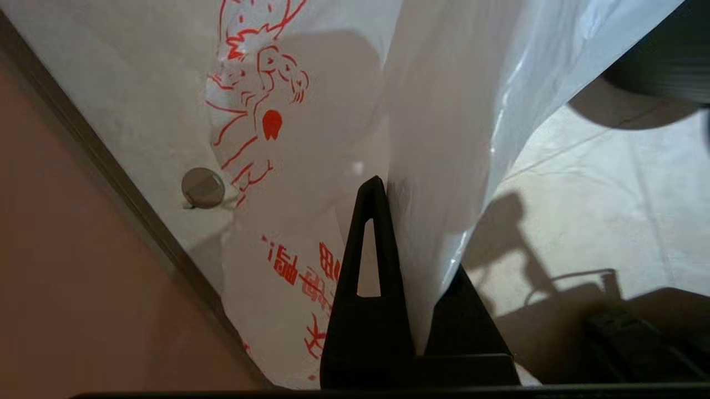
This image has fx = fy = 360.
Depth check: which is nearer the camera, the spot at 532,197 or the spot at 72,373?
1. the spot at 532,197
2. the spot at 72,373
2. the spot at 72,373
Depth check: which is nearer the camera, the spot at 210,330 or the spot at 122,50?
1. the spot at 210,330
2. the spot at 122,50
2. the spot at 122,50
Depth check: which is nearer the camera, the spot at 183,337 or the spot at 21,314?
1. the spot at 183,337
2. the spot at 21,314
2. the spot at 21,314
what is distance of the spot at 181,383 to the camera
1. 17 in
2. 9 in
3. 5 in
1. 17 in
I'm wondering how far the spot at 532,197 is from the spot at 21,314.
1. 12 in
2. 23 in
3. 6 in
2. 23 in
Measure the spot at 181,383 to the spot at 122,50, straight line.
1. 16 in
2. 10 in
1. 16 in
